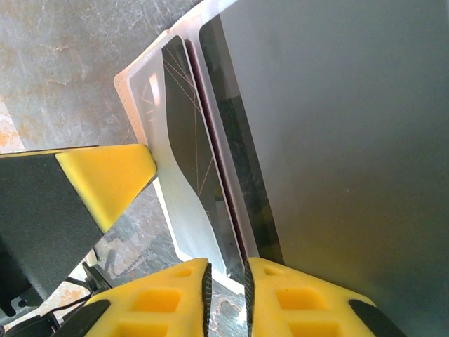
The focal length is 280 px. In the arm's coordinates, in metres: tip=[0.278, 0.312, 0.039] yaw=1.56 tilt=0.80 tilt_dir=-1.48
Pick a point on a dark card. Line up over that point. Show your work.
Dark card: pixel (186, 140)
Going straight down, the gripper lands at: (245, 255)
Error right in the image ≈ -0.035 m
Error up in the image ≈ 0.032 m
Image right, in the arm's axes = (cos(yaw), sin(yaw)) = (cos(1.56), sin(1.56)) = (0.011, 1.000)
Image up, in the arm's axes = (-sin(yaw), cos(yaw)) = (-1.000, 0.011)
Move = error right × image right + error up × image up = -0.035 × (0.011, 1.000) + 0.032 × (-1.000, 0.011) = (-0.032, -0.035) m
Goal = tip + move = (0.278, 0.312) + (-0.032, -0.035) = (0.246, 0.277) m
Length of the move = √((-0.032)² + (-0.035)²) = 0.047 m
Lined up already (within 0.02 m)? 0.047 ≥ 0.02, so no
